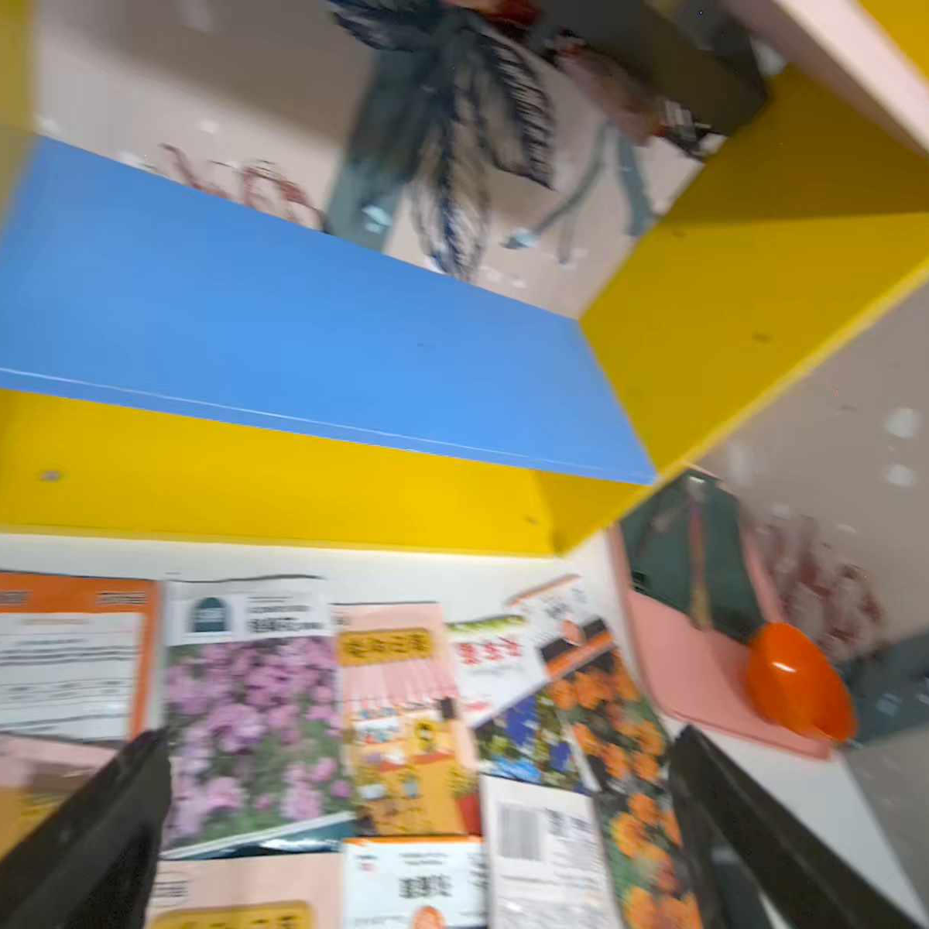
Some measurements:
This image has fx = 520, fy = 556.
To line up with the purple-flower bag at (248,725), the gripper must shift left.
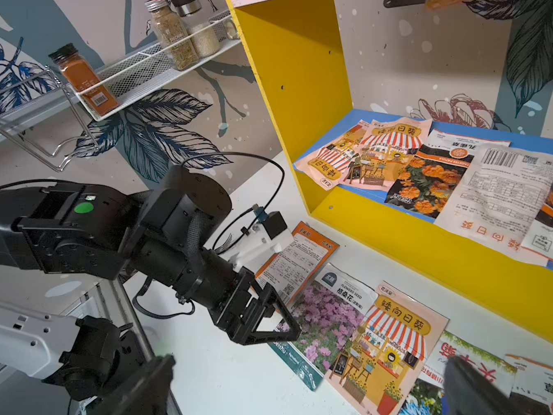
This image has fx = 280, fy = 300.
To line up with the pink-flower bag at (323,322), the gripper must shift right.
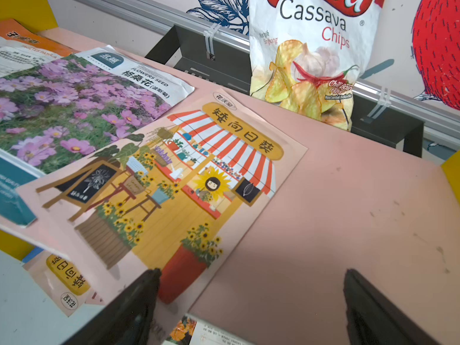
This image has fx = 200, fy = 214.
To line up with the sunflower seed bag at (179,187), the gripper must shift left.
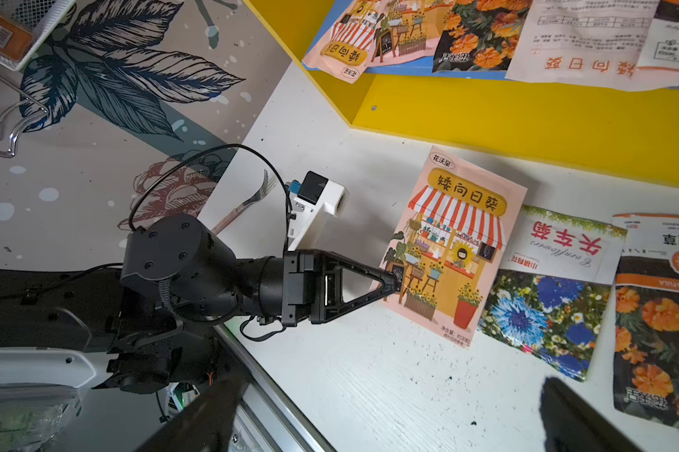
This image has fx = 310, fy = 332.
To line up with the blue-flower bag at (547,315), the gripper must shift right.
